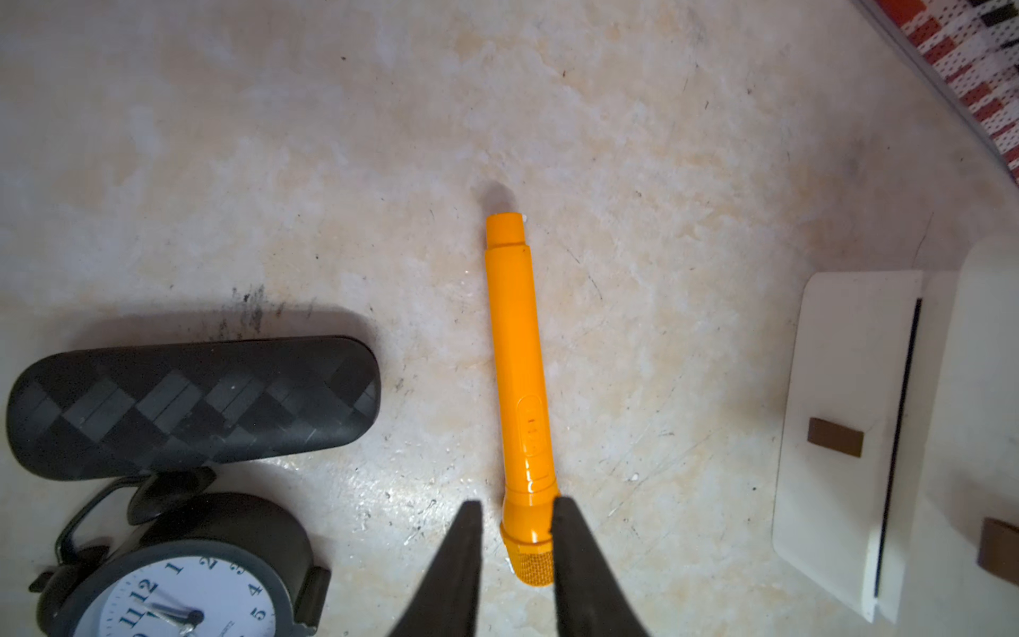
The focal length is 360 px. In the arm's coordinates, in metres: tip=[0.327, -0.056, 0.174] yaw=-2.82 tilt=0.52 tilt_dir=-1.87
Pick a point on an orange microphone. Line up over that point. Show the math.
Orange microphone: at (516, 357)
Where the gripper would land: (442, 379)
Gap right in the image ~ 0.045 m
Gap up in the image ~ 0.017 m
Image right, in the arm's axes = (cos(yaw), sin(yaw)) = (cos(-2.82), sin(-2.82)) = (-0.949, -0.316)
Image up, in the arm's axes = (-sin(yaw), cos(yaw)) = (0.316, -0.949)
Move = gap right * image right + gap up * image up = 0.045 * (-0.949, -0.316) + 0.017 * (0.316, -0.949) = (-0.037, -0.030) m
New position = tip + move = (0.327, -0.056) + (-0.037, -0.030) = (0.290, -0.086) m
Length of the move = sqrt((-0.037)**2 + (-0.030)**2) = 0.048 m
Lined up already (within 0.02 m)? 0.048 >= 0.02, so no
